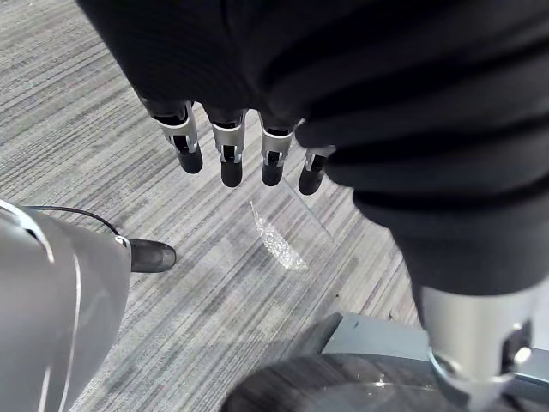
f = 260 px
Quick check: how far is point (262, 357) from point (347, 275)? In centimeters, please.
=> 31.3 centimeters.
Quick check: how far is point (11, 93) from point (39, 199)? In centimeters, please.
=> 22.2 centimeters.
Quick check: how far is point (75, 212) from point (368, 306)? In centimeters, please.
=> 75.1 centimeters.
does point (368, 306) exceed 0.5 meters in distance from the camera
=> Yep.
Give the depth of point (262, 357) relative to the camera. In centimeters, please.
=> 60.2 centimeters.
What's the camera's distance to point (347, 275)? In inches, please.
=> 29.0 inches.
